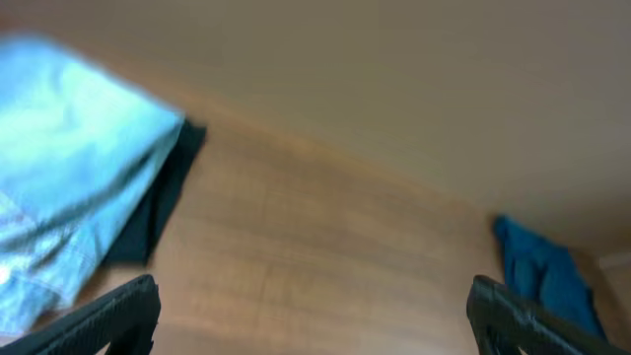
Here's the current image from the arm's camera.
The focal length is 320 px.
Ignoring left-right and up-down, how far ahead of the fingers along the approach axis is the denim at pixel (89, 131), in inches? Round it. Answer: 11 inches
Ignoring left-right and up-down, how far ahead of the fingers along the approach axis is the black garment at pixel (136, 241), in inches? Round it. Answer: 9 inches
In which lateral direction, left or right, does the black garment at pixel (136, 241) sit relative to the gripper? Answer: left
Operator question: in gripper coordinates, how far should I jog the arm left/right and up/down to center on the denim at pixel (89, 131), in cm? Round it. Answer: 27 centimeters left, 4 centimeters down
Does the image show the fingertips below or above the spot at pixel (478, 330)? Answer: above
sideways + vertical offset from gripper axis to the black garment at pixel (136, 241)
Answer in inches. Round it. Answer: 8 inches left, 6 inches down
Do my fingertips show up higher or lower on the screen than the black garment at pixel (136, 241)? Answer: lower
